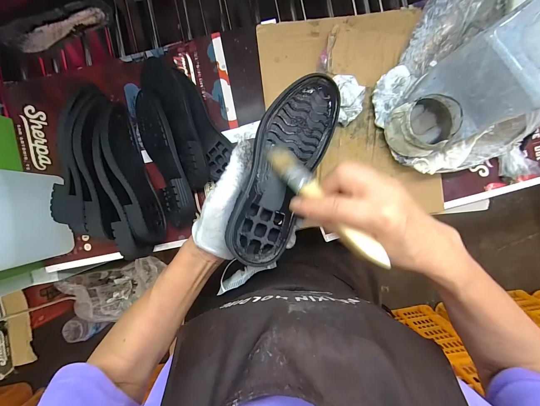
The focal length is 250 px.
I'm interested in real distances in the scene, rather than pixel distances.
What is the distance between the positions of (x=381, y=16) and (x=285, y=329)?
0.461 meters

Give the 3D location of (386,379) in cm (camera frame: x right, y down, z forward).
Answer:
(8.0, 12.0, 16.8)

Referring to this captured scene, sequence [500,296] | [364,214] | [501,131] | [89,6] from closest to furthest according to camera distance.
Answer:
[364,214], [500,296], [501,131], [89,6]

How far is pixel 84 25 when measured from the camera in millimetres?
431

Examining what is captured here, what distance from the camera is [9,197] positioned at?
311 mm

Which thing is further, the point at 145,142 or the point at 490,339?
the point at 145,142

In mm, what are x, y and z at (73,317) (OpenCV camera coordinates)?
(-845, 494, 1059)

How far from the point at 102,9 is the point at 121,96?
0.500 feet

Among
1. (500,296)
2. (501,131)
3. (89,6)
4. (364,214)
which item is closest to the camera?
(364,214)

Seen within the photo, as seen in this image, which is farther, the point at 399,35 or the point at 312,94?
the point at 399,35

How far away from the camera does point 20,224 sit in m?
0.323

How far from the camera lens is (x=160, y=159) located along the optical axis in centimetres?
38.6

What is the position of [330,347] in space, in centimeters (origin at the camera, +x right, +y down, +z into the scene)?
(4.3, 10.4, 17.7)

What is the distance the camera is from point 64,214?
1.195 feet

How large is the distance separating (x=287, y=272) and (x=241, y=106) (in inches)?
10.53

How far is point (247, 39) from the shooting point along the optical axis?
39.6cm

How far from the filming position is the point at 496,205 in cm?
116.3

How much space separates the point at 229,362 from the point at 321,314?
80mm

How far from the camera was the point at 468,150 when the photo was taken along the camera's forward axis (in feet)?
1.167

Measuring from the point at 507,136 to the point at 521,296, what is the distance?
1197mm

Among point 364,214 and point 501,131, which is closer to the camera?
point 364,214

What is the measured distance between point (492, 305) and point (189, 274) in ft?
0.997

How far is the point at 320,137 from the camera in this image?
0.279 meters
